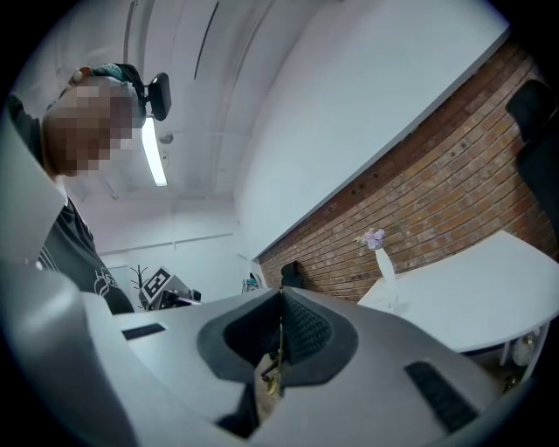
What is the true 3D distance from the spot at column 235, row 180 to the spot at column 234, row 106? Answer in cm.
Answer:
I'd say 155.6 cm.
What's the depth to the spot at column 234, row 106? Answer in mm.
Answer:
It's 1469 mm away.
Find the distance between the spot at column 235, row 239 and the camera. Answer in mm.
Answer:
2833 mm or so.
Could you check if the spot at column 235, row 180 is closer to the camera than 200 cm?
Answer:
no
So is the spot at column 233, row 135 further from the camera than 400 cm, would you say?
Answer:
no
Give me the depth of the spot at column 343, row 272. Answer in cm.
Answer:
That's 102.0 cm.
